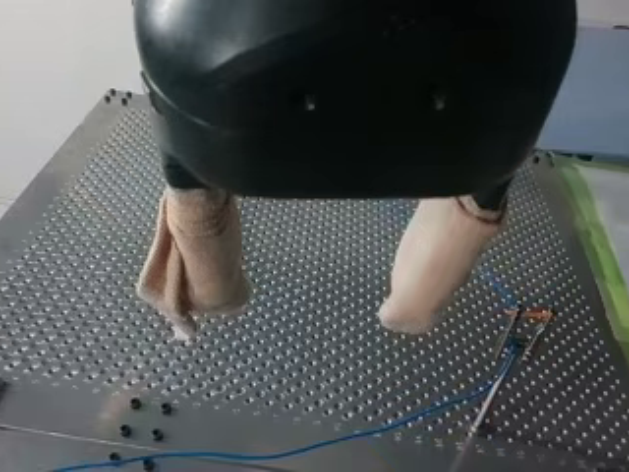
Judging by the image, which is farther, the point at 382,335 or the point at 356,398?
the point at 382,335

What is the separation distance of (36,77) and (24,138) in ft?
0.680

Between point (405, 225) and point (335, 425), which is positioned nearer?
point (335, 425)

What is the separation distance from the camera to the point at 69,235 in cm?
75.6

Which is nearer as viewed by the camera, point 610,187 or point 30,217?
point 30,217

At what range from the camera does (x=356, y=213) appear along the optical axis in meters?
0.883

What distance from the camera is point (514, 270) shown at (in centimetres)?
82.0

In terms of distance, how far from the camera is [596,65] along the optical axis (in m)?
1.343

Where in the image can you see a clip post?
[521, 331]

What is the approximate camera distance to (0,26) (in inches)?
59.43

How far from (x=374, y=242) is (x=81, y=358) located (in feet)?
1.349

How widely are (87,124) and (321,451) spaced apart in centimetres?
69.3

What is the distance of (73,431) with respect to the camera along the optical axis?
53.6cm

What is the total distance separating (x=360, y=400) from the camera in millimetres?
611

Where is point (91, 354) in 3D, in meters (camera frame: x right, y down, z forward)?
(-0.232, 0.124, 0.609)

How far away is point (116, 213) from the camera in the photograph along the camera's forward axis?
807 millimetres

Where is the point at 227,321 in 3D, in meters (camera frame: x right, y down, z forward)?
(-0.100, 0.097, 0.673)

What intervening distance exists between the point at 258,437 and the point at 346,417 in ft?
0.301
